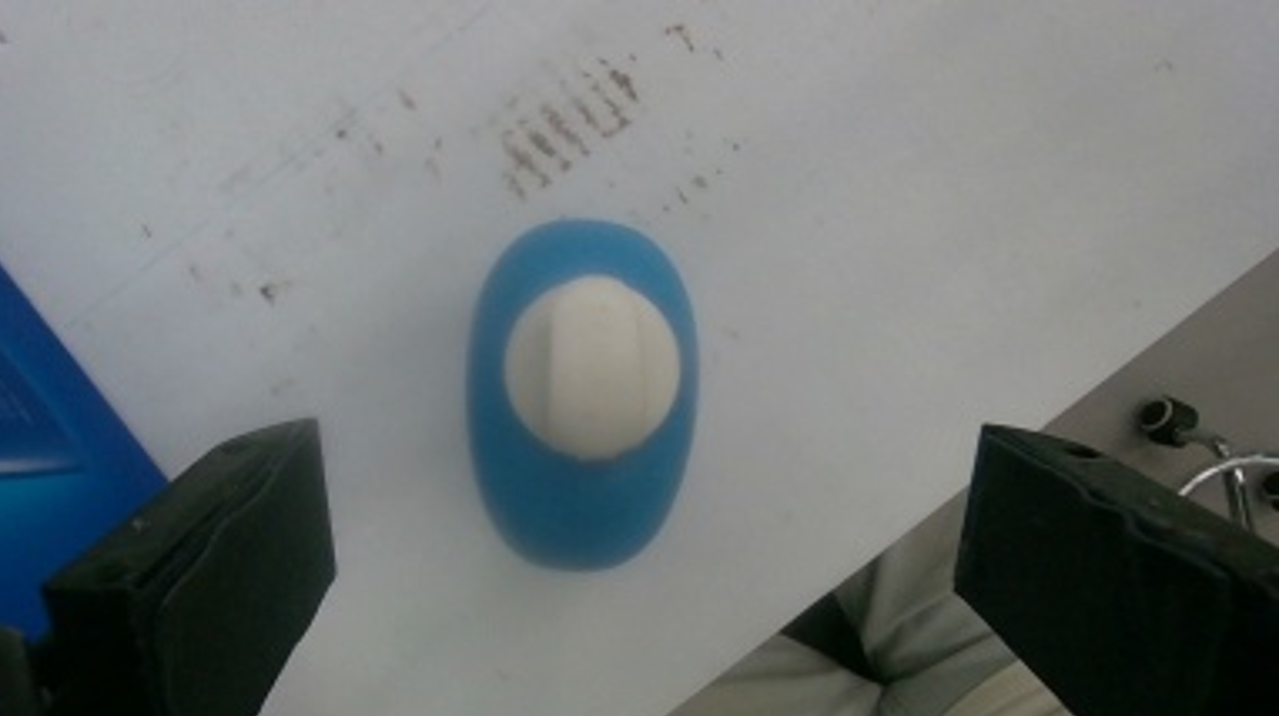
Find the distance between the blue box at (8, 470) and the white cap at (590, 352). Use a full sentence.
The actual distance between the blue box at (8, 470) and the white cap at (590, 352) is close to 8.5 inches.
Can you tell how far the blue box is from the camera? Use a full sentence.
The blue box sits 9.2 inches from the camera.
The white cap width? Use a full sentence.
Width-wise, the white cap comes in at 1.3 inches.
